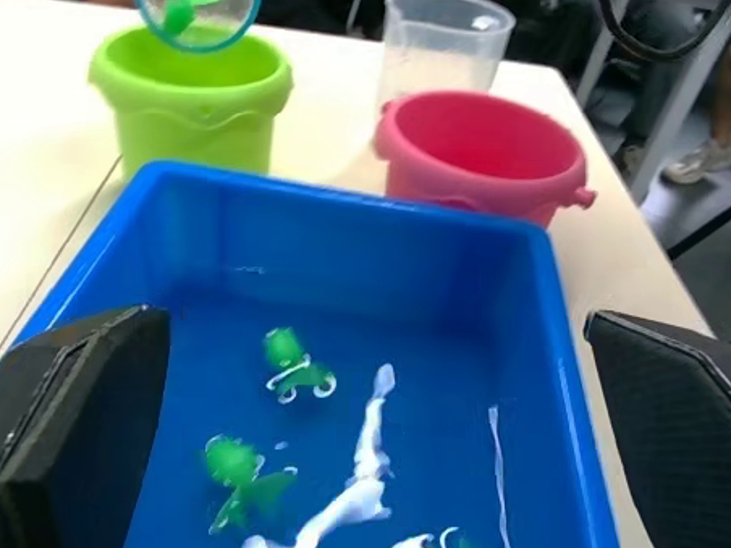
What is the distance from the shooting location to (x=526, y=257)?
0.910 ft

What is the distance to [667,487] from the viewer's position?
77 millimetres

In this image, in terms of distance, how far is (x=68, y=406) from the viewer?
62 millimetres

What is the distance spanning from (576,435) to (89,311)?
0.169m

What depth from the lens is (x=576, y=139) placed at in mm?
353

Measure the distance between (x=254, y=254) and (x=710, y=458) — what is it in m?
0.246

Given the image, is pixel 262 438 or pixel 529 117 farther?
pixel 529 117

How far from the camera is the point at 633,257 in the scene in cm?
43.3

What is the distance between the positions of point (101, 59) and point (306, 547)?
0.268 m

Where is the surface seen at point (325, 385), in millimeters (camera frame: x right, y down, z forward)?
(-18, 49, 277)

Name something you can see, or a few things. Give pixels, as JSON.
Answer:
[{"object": "clear cup", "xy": [440, 37]}]

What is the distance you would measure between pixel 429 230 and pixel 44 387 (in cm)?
22.9

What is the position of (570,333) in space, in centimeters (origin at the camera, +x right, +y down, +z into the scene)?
(7.5, 2.2, 23.3)

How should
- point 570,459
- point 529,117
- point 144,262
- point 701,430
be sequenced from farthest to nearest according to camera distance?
point 529,117 → point 144,262 → point 570,459 → point 701,430

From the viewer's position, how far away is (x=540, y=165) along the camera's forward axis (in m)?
0.379

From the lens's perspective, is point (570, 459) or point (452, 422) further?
point (452, 422)

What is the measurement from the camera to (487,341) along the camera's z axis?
1.018ft

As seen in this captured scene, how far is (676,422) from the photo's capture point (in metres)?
0.074
